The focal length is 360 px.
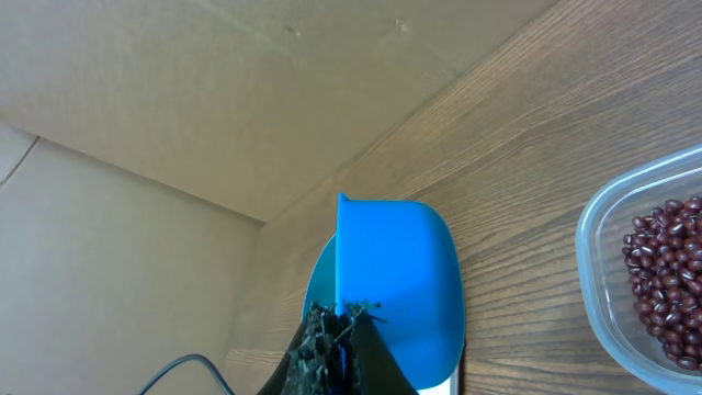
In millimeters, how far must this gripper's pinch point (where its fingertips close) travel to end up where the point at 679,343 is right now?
197

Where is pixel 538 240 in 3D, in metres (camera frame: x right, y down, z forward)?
(0.168, 0.040, 0.314)

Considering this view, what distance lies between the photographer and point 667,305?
0.188m

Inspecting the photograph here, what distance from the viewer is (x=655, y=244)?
0.201 m

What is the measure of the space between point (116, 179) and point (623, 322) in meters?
1.073

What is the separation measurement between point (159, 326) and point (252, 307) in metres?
0.232

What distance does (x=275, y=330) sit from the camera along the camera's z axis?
73.4 centimetres

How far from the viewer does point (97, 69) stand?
60.5 centimetres

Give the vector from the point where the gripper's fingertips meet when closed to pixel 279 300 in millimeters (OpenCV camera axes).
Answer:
(-151, 195, 687)

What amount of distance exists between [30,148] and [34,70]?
0.354 metres

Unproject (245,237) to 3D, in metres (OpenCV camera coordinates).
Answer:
(-0.307, 0.125, 1.063)

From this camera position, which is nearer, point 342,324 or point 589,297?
point 342,324

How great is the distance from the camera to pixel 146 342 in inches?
33.85

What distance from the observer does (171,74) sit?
589 millimetres

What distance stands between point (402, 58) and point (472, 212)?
24.4cm

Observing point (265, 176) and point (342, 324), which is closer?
point (342, 324)

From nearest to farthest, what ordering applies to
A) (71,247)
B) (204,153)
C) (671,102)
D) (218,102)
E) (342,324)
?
(342,324)
(671,102)
(218,102)
(204,153)
(71,247)

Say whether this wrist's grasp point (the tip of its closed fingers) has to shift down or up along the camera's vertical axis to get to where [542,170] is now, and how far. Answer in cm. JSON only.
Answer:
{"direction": "up", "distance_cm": 5.8}

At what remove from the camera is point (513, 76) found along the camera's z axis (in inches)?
16.29

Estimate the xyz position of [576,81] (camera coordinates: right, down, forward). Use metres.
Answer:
(0.219, -0.109, 0.339)

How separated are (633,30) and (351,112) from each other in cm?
38.6

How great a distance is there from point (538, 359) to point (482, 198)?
16.7 cm

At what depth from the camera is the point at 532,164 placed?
0.347 m

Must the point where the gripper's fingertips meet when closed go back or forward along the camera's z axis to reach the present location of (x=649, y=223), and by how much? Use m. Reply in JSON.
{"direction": "forward", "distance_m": 0.114}

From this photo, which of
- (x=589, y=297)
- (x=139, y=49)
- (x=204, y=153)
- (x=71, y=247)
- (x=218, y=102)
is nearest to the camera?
(x=589, y=297)

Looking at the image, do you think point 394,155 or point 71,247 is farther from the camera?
point 71,247

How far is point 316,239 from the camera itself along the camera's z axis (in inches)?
28.52
